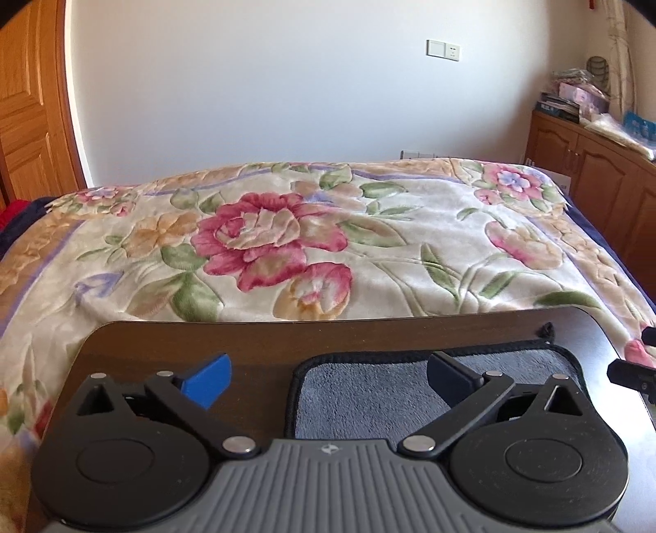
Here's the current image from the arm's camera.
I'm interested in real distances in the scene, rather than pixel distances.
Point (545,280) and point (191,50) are 154 centimeters apart.
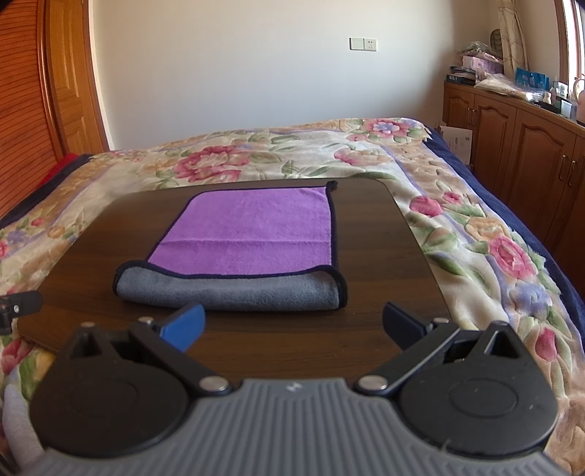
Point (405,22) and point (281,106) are 103 centimeters apart.
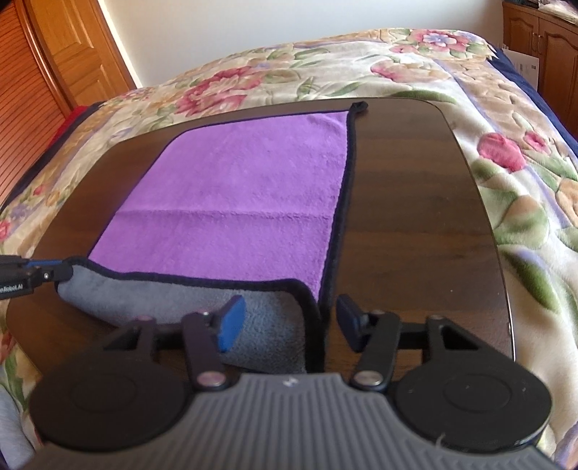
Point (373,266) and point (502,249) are 11 centimeters apart.
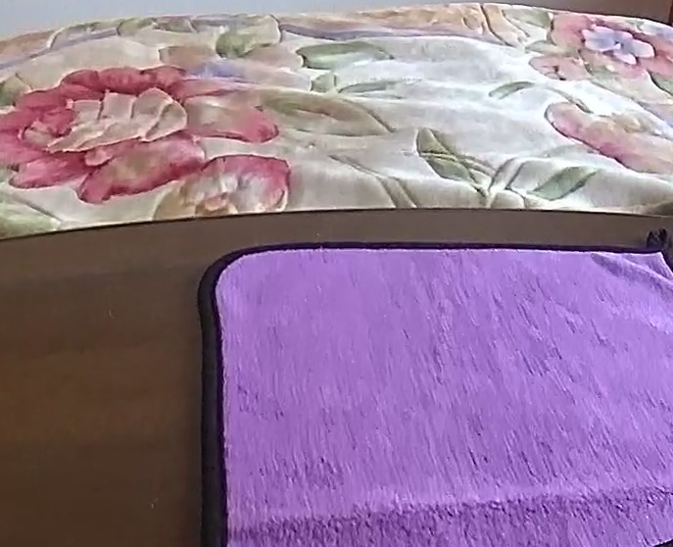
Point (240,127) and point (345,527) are 42 centimeters apart.
